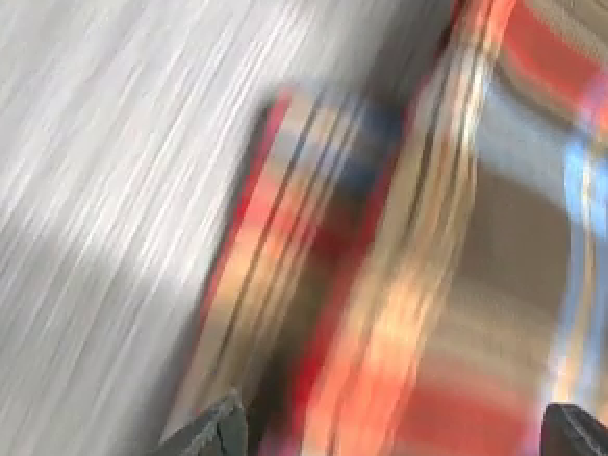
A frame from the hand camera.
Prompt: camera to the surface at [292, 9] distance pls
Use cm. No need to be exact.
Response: 28 centimeters or so.

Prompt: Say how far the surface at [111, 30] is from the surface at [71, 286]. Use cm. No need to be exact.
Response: ~8 centimeters

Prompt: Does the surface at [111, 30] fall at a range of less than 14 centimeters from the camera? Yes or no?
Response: No

